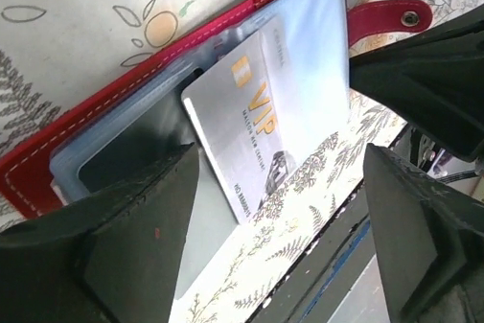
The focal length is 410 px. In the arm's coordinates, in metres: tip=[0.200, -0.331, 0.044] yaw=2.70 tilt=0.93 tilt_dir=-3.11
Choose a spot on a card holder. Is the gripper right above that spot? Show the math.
Card holder: pixel (20, 171)
Spot straight below the gripper: (232, 130)
Error right in the picture ≈ -0.070 m
Error up in the picture ≈ 0.018 m, after correcting for the viewing angle (in raw pixels, the point is below the landing spot)
Picture right, in the arm's axes = (cos(yaw), sin(yaw)) = (cos(2.70), sin(2.70)) = (-0.904, 0.427)
Picture up, in the arm's axes = (-sin(yaw), cos(yaw)) = (-0.427, -0.904)
Move = error right × picture right + error up × picture up = -0.070 × (-0.904, 0.427) + 0.018 × (-0.427, -0.904) = (0.056, -0.046) m
Target = tip + move = (0.200, -0.331) + (0.056, -0.046) = (0.256, -0.377) m
Length of the move = √(0.056² + (-0.046)²) = 0.072 m
Lined up (within 0.02 m)? 0.072 ≥ 0.02, so no
